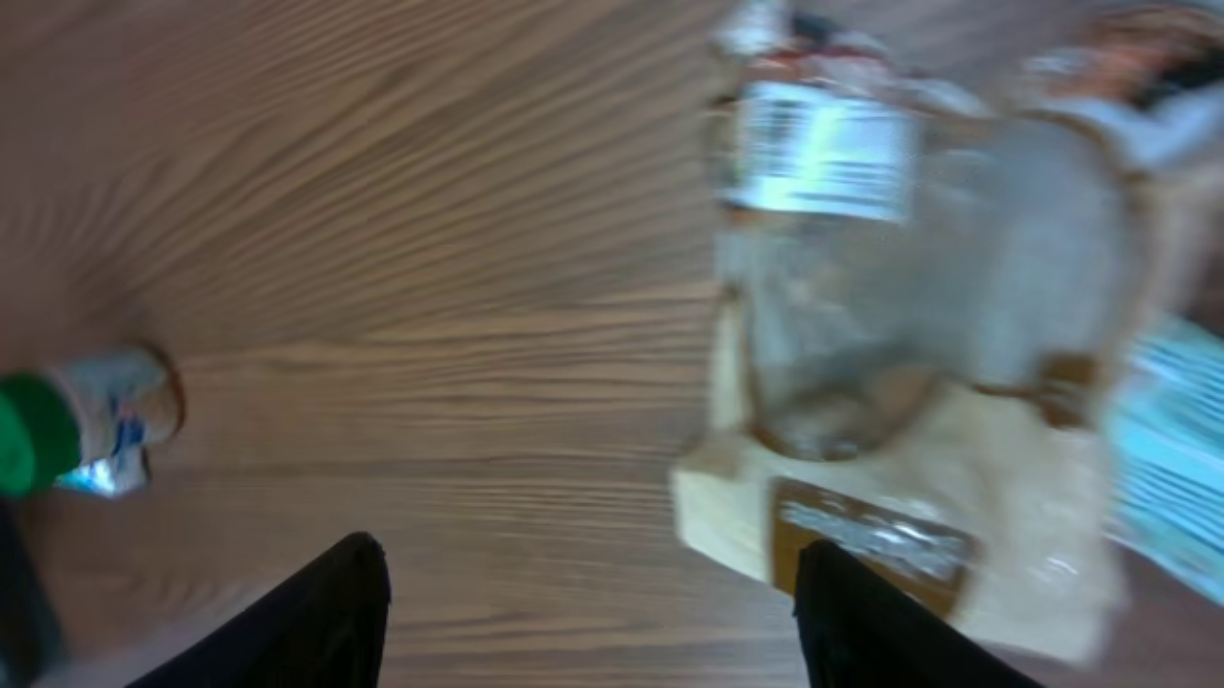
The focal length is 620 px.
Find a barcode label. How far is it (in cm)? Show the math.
Pixel: (830, 144)
Edge pixels: (746, 144), (911, 160)
Size in the image = √((911 − 746)² + (160 − 144)²) = 166 px
Real size ≈ 5.0 cm
Depth = focal length × real size ÷ size in the image = 620 × 5.0 ÷ 166 = 18.7 cm
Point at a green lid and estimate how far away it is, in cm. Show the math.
Pixel: (41, 438)
Edge pixels: (40, 377), (40, 488)
Size in the image = 488 − 377 = 111 px
Real size ≈ 6.2 cm
Depth = focal length × real size ÷ size in the image = 620 × 6.2 ÷ 111 = 34.6 cm
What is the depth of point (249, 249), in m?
0.348
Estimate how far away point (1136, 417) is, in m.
0.180
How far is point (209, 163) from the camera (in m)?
0.344
